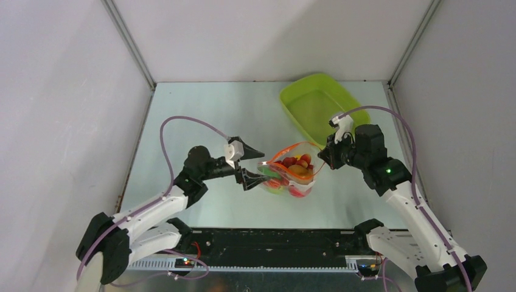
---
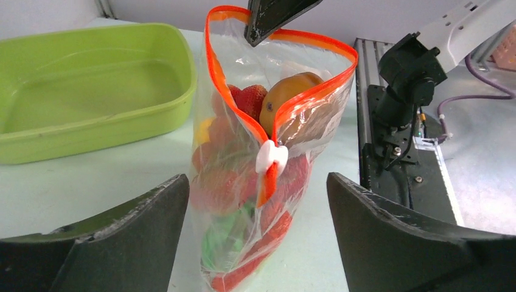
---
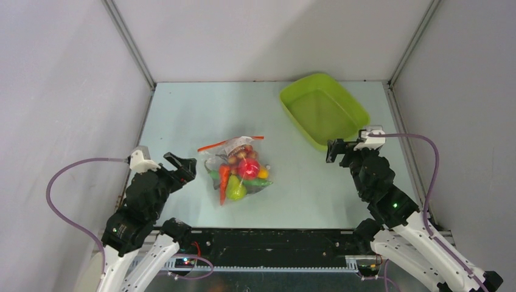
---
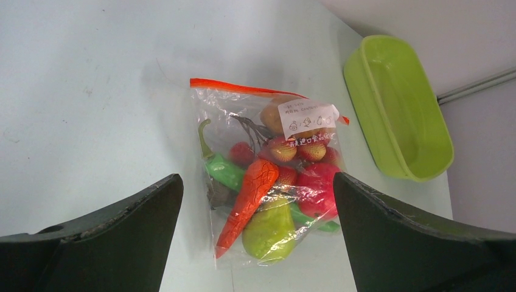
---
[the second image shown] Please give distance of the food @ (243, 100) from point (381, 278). roughly 17.9 centimetres
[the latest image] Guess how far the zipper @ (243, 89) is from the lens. roughly 37.3 centimetres
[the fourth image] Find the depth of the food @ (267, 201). roughly 33.3 centimetres
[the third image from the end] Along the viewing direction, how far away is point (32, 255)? roughly 4.8 centimetres
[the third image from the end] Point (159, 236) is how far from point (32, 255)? roughly 6.1 centimetres
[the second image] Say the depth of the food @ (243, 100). roughly 23.2 centimetres
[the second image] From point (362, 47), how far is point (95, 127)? roughly 62.2 centimetres
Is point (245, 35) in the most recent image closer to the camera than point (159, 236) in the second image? no
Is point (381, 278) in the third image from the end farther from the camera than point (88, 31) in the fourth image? no
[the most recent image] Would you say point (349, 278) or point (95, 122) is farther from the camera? point (349, 278)
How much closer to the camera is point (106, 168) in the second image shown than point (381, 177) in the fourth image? 21.7 centimetres
